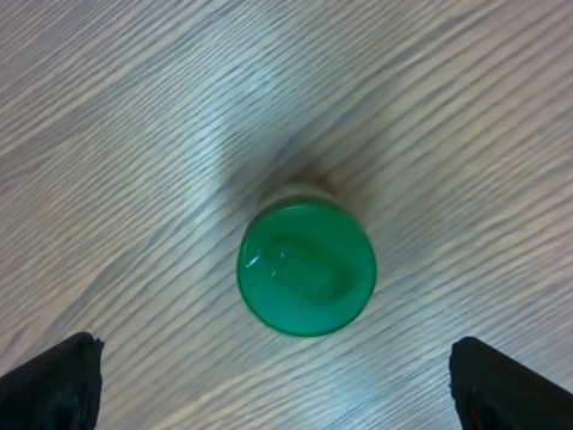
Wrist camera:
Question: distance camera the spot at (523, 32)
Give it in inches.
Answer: Close to 9.3 in.

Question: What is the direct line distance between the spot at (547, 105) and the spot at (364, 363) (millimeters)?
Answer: Estimated: 213 mm.

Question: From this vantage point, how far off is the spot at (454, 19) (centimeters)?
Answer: The depth is 23.5 cm.

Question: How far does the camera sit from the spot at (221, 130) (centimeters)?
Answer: About 25.0 cm.

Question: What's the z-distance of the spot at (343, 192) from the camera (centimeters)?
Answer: That's 25.7 cm.

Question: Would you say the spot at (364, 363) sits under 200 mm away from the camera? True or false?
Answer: false

